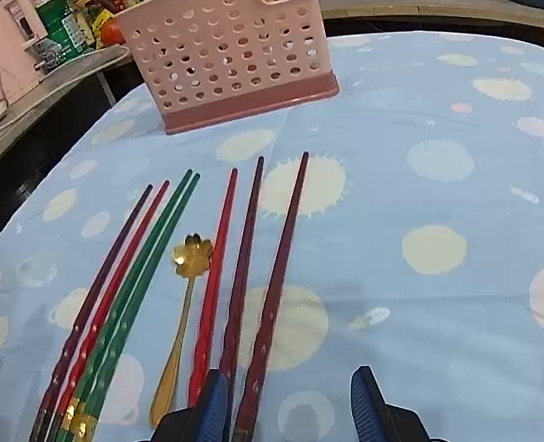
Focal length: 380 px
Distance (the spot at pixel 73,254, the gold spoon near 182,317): 13.9cm
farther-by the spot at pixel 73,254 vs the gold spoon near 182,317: 7.7cm
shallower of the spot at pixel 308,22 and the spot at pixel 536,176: the spot at pixel 536,176
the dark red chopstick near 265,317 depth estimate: 18.6cm
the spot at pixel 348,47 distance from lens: 46.7cm
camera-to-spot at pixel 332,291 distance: 18.8cm
